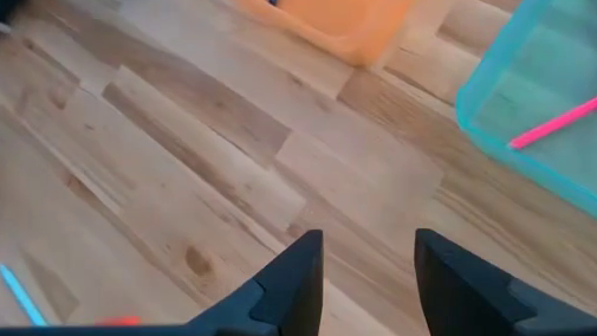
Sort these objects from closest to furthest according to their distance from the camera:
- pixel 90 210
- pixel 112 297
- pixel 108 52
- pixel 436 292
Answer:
pixel 436 292 < pixel 112 297 < pixel 90 210 < pixel 108 52

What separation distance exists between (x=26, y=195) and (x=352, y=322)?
412 mm

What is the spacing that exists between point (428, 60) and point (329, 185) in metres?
0.137

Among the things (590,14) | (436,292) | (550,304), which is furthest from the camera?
(590,14)

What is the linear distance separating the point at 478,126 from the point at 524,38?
0.264 ft

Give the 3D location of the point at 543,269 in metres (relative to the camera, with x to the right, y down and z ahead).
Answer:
(0.178, 0.073, 0.259)

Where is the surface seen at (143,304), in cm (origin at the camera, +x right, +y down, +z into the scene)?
(-15.0, 13.4, 38.7)

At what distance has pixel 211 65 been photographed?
0.412 metres

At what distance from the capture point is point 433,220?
0.296 metres

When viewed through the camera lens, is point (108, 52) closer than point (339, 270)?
No

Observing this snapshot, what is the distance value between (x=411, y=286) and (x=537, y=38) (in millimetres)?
222

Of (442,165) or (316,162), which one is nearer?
(442,165)

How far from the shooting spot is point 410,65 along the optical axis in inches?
12.91

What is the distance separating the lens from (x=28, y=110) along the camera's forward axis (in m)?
0.506

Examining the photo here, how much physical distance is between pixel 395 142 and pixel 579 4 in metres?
0.179

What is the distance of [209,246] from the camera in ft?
1.214

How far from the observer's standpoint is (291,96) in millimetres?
368

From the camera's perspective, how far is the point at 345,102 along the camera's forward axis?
13.57 inches

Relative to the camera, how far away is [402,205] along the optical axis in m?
0.308

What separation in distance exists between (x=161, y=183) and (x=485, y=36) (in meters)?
0.335

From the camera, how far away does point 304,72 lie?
1.205ft

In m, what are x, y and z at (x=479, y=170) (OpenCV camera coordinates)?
(0.143, 0.002, 0.289)
